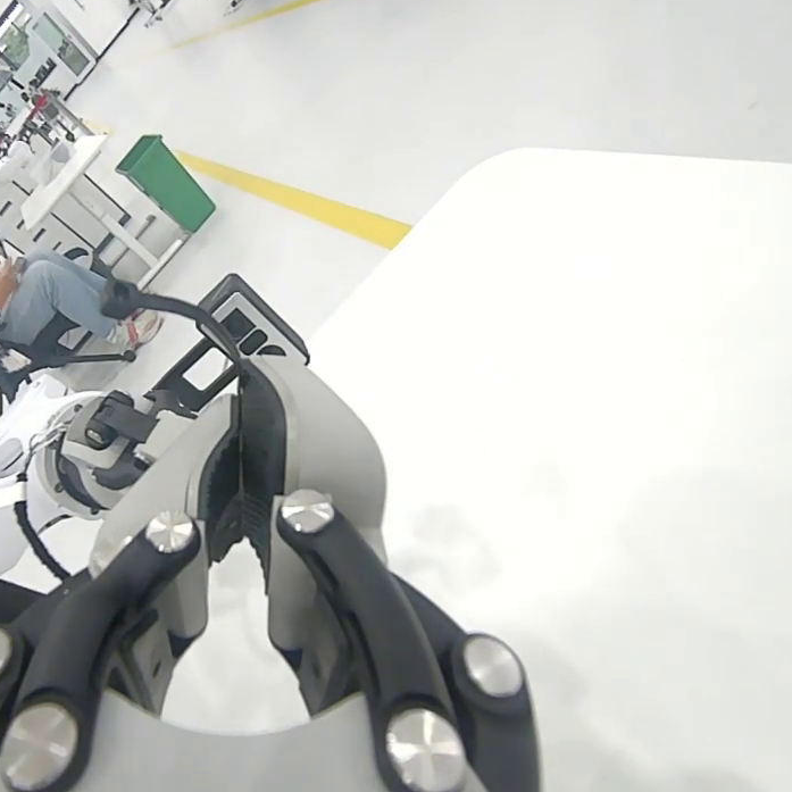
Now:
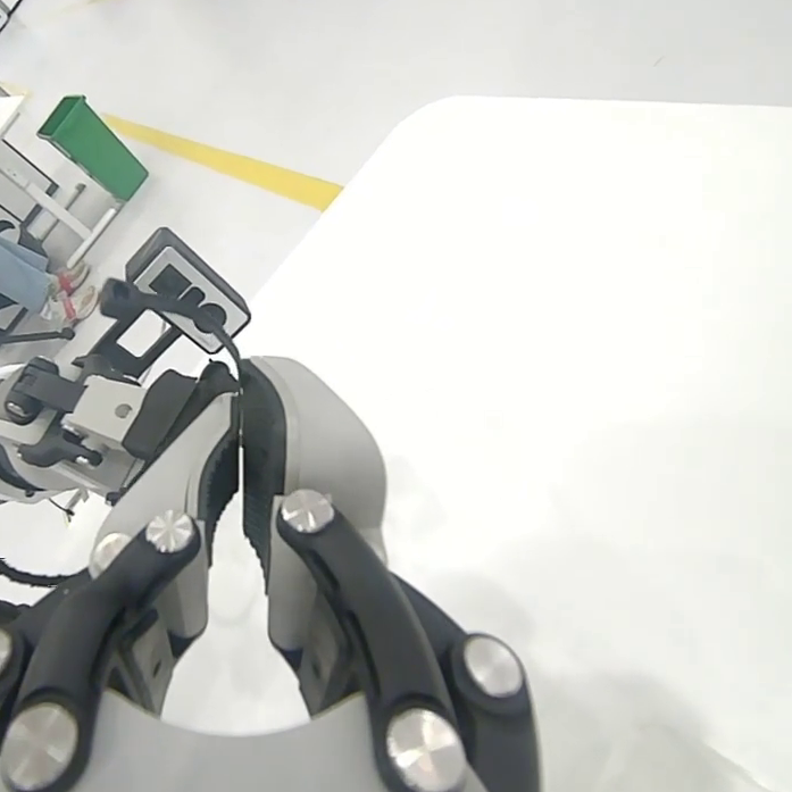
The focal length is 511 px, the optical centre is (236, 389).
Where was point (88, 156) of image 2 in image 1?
[160, 190]
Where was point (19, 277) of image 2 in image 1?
[89, 303]
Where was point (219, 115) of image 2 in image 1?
[287, 152]
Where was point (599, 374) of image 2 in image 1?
[669, 434]
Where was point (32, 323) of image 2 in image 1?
[97, 345]
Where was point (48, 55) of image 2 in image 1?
[130, 96]
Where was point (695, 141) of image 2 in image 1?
[782, 198]
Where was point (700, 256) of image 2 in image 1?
[785, 317]
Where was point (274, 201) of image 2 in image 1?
[337, 237]
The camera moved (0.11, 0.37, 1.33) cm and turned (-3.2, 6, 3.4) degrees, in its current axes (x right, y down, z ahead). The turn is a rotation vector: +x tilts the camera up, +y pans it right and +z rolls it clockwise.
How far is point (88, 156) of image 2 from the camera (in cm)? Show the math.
Match in image 1: (160, 190)
Lens distortion: small
Without the rotation = (160, 190) rotated by (3.2, -6, -3.4) degrees = (88, 158)
Parallax in y = 158 - 156 = 2 px, too small to triangulate
Depth ≈ 235.1 cm
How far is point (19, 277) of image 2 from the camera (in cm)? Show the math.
Match in image 1: (89, 303)
Lens distortion: small
Without the rotation = (89, 303) rotated by (3.2, -6, -3.4) degrees = (21, 280)
Parallax in y = 280 - 277 = 3 px, too small to triangulate
Depth ≈ 207.5 cm
